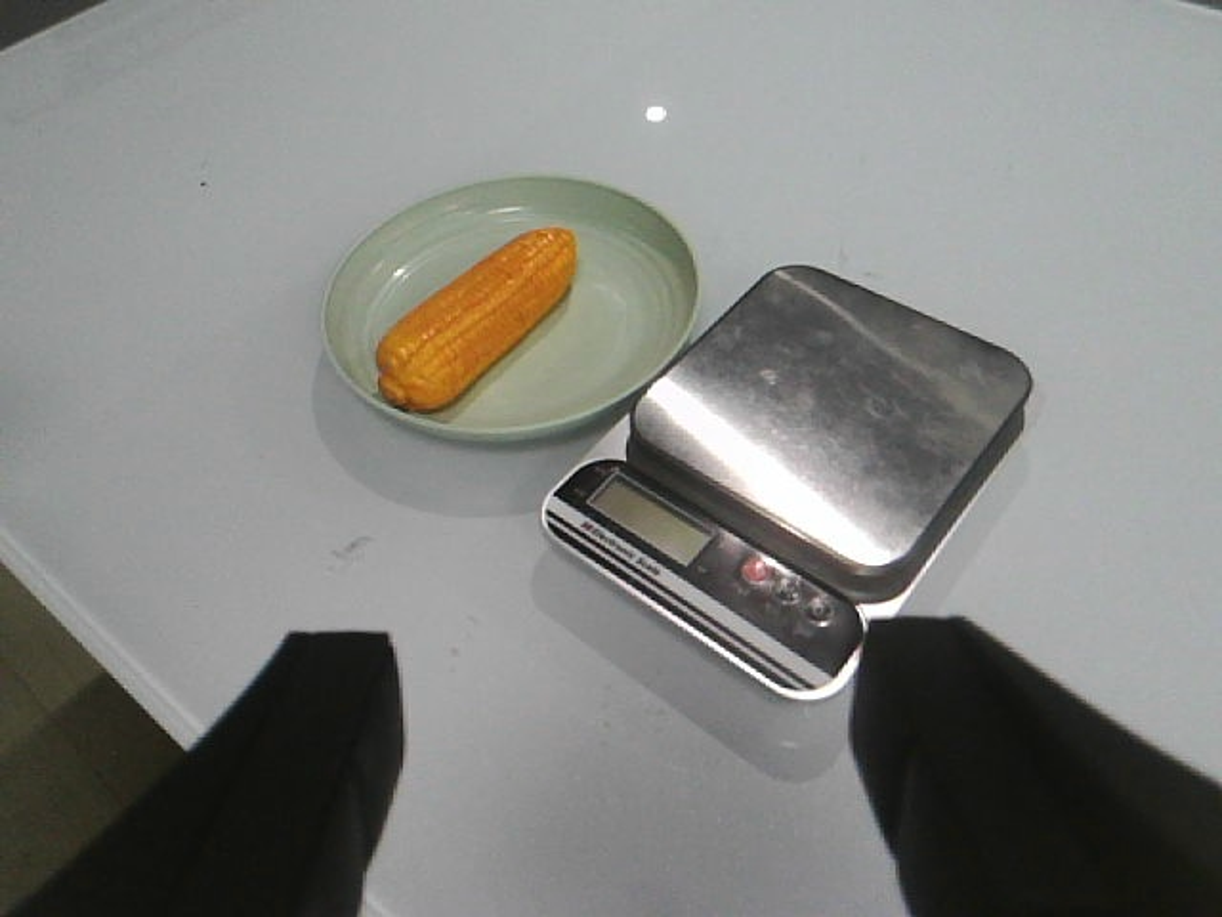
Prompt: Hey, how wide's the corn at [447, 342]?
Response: 4.2cm

